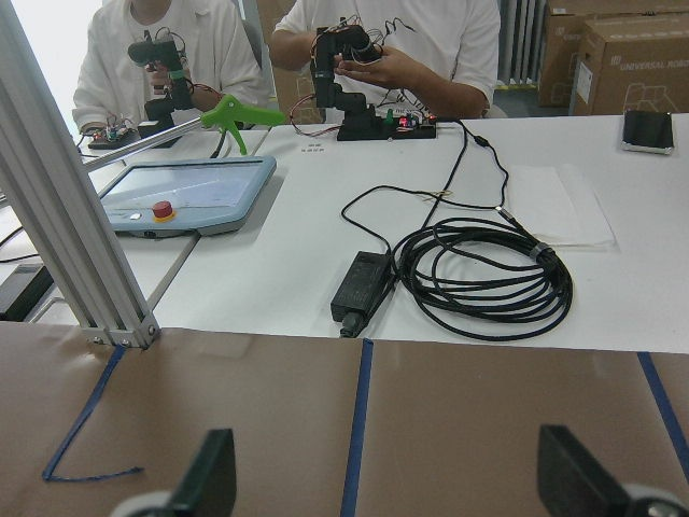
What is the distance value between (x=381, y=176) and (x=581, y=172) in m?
0.33

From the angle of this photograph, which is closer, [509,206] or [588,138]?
[509,206]

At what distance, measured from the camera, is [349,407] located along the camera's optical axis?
41.4 centimetres

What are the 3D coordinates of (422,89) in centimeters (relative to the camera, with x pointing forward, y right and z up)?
(115.5, 17.5, 38.9)

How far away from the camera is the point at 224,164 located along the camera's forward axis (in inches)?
35.35

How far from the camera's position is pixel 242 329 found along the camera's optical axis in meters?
0.61

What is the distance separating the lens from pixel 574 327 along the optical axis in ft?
1.83

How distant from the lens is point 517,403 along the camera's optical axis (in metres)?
0.40

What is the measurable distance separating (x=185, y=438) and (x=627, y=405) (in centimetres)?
35.2

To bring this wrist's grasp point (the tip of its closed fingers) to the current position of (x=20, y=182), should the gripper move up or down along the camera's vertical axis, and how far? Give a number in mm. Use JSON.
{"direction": "up", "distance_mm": 115}

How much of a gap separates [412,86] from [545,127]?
0.32 metres

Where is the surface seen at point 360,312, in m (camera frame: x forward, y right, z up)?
(0.576, 0.015, -0.063)

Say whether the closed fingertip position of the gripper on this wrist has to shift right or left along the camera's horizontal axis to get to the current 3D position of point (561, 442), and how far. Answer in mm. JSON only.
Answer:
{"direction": "right", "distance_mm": 45}

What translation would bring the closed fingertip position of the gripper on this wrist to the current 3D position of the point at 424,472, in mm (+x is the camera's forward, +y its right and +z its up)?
(204, 45, -98)

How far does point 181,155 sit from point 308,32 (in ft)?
1.75

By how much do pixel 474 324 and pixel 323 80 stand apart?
2.024 feet

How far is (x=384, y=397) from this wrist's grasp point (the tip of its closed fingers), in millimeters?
266

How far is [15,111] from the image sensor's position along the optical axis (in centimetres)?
34.3

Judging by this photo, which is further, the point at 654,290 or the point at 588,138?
the point at 588,138

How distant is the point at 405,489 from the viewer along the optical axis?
0.36 metres

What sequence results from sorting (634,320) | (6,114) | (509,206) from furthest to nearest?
(509,206) → (634,320) → (6,114)

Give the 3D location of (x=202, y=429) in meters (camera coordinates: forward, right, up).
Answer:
(0.412, -0.118, -0.141)

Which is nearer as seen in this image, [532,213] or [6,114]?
[6,114]

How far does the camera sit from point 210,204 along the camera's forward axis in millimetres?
786

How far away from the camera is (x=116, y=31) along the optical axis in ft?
4.49

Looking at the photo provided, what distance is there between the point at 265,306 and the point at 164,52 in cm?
64.5

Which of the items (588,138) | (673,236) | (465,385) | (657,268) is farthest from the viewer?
(588,138)
